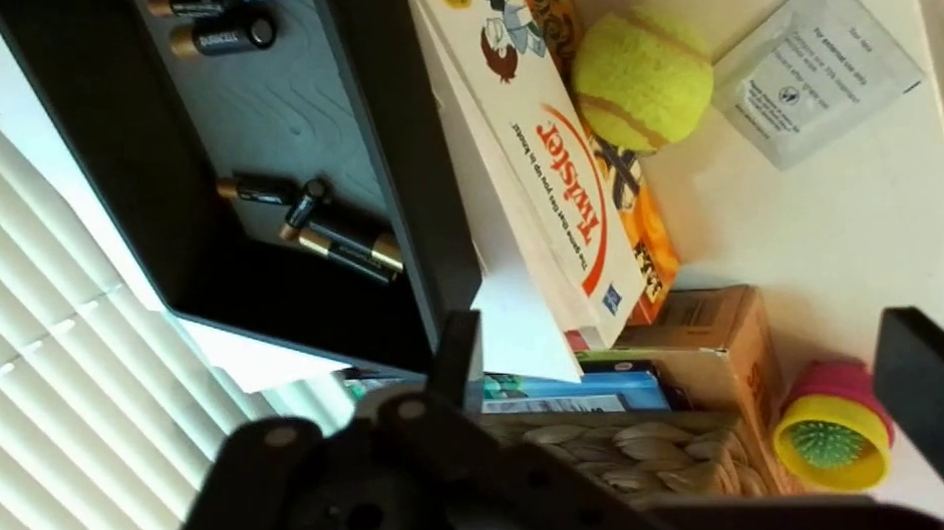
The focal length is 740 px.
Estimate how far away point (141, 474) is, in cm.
47.5
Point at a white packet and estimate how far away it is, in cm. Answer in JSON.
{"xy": [819, 68], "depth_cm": 32.0}
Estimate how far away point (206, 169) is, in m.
0.346
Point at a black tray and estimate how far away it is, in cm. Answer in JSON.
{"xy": [311, 108], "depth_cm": 29.2}
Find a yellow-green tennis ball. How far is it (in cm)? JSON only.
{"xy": [641, 68], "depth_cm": 29.9}
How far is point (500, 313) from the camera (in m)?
0.319
